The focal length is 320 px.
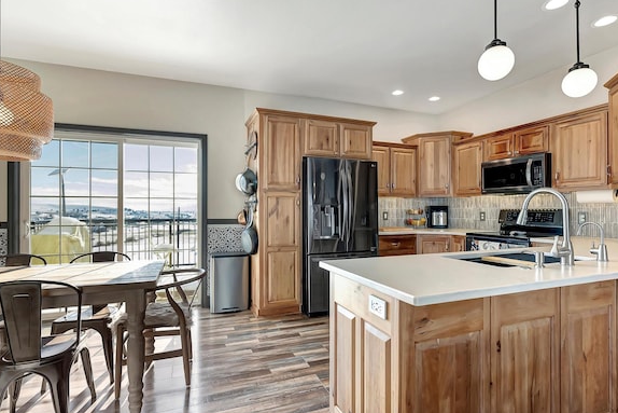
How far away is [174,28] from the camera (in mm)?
2866

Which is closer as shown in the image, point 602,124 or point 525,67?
point 602,124

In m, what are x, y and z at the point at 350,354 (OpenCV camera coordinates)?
(0.20, 0.73, 1.57)

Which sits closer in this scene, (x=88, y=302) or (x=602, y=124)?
(x=88, y=302)

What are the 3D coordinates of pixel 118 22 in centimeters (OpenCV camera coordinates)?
(-163, -158, 276)

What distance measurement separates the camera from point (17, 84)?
1976 mm

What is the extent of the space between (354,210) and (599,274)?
2.61 m

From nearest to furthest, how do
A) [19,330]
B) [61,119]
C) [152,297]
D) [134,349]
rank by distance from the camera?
[19,330] < [134,349] < [152,297] < [61,119]

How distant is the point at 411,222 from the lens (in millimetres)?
5234

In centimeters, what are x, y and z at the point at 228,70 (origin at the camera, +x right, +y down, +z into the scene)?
(-94, -160, 377)

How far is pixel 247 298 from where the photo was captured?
159 inches

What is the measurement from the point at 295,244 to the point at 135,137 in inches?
93.8

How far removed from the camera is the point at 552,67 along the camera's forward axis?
3.72 meters

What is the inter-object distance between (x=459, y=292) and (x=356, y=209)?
2.78 m

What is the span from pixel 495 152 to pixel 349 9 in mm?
2765

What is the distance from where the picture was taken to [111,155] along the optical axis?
3.89 m

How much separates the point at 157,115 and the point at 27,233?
1.95 meters

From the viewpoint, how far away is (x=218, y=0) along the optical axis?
8.17 ft

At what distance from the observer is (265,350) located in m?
2.85

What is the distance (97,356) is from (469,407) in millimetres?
2980

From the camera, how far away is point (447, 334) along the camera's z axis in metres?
1.27

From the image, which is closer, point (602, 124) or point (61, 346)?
point (61, 346)

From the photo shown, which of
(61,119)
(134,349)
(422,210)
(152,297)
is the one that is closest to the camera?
(134,349)
